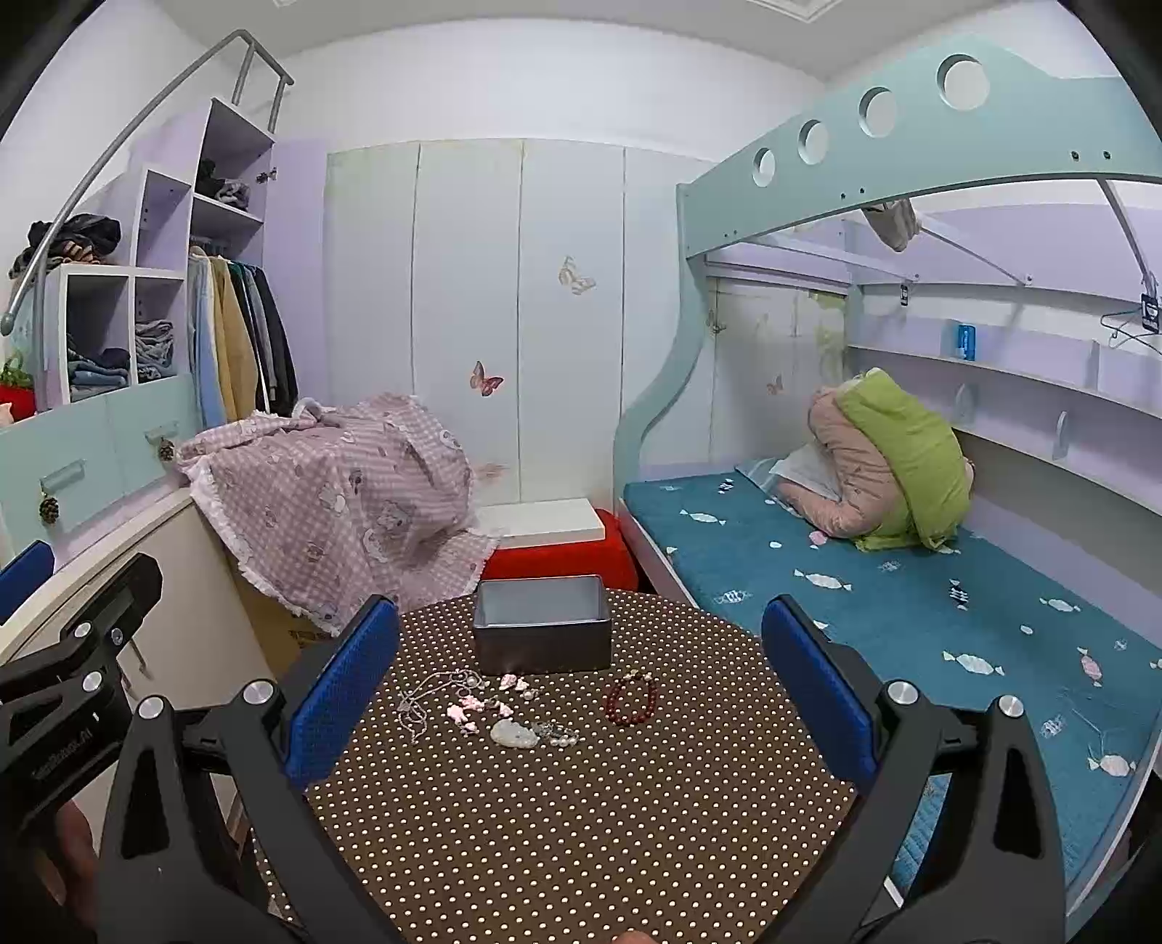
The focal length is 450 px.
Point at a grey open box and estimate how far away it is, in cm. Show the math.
Position in the image: (542, 632)
Edge pixels: (472, 628), (611, 623)
Span in pixels = sqrt((611 - 472)**2 + (628 - 623)**2) = 139 px
Physical span ~ 13.9 cm
Distance from the camera = focal length * physical span / span in pixels = 450 * 13.9 / 139 = 45.0 cm
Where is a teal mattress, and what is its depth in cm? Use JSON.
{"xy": [908, 603], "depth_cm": 89.8}
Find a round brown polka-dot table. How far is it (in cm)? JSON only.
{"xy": [582, 814], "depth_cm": 27.6}
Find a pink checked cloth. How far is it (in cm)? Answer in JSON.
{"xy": [342, 502], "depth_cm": 88.3}
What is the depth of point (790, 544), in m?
1.283
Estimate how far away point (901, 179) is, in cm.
52.5
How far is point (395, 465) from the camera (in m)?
1.125
